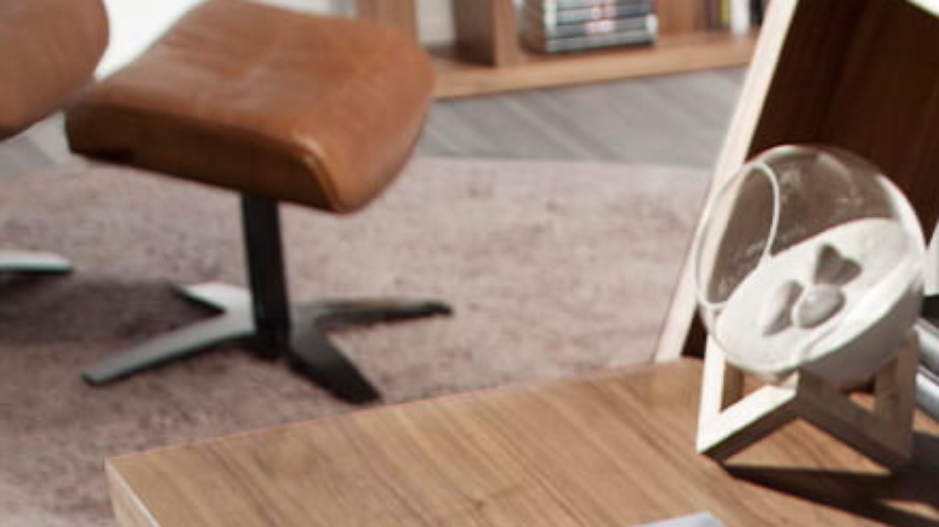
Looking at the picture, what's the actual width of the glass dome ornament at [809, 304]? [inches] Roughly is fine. 7 inches
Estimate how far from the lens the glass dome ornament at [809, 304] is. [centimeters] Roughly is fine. 311 centimeters
